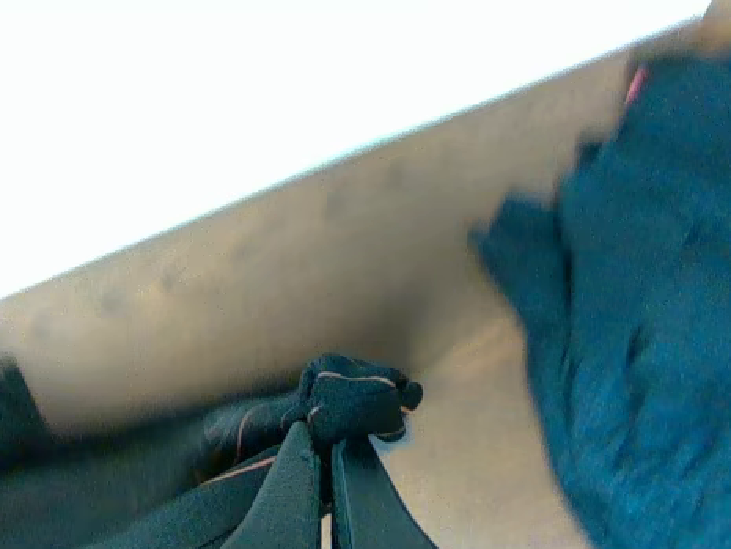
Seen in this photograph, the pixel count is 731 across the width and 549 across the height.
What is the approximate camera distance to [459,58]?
64.0 centimetres

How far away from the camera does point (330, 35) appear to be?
0.56 metres

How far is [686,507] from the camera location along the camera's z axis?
0.42 meters

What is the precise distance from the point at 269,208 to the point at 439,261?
24.7cm

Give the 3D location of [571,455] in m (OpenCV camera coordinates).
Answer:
(0.182, 0.161, 0.469)

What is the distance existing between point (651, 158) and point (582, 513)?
365mm

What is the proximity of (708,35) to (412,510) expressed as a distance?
672 millimetres

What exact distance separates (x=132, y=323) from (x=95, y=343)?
0.192 ft

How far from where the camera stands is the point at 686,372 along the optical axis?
0.47 meters

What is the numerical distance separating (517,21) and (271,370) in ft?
1.66

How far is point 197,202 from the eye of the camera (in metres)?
0.69

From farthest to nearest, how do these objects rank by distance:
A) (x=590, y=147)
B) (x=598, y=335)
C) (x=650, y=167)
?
(x=590, y=147)
(x=650, y=167)
(x=598, y=335)

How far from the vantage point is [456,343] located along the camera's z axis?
1.838ft

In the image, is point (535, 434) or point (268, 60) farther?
point (268, 60)

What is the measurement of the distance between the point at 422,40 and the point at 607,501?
50.8 centimetres

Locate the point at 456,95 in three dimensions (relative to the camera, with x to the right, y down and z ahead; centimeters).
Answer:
(11.9, -23.8, 68.7)

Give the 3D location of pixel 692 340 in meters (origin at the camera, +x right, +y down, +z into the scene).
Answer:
(0.289, 0.059, 0.477)

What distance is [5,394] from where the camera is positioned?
2.106 ft

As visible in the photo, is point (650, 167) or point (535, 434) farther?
point (650, 167)

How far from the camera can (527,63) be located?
2.236 ft

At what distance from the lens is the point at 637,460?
17.86 inches

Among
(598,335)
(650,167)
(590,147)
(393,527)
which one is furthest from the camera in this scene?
(590,147)

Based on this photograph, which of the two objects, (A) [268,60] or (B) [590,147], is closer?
(A) [268,60]
